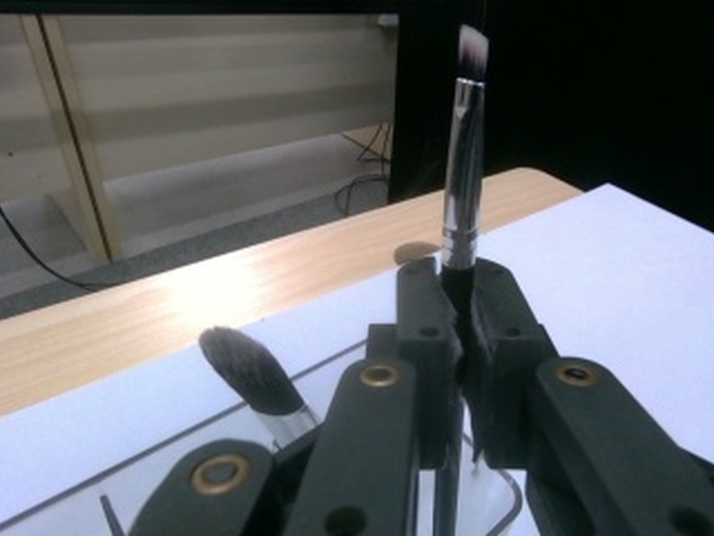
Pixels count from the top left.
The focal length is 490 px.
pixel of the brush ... (462, 157)
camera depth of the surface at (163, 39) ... 1197 millimetres
